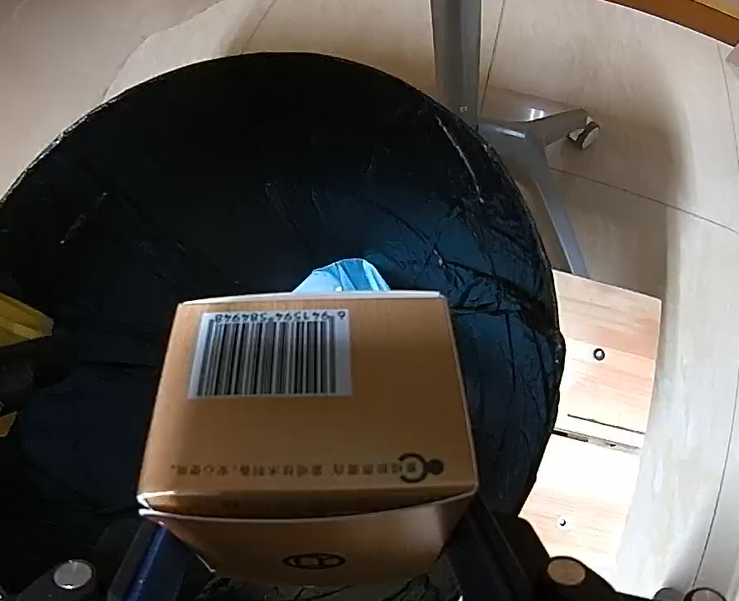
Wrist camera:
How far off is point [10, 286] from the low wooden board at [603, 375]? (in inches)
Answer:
Best guess: 14.6 inches.
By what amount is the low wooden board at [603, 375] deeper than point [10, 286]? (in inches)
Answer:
by 7.7 inches
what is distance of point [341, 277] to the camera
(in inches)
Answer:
Looks like 11.0 inches.
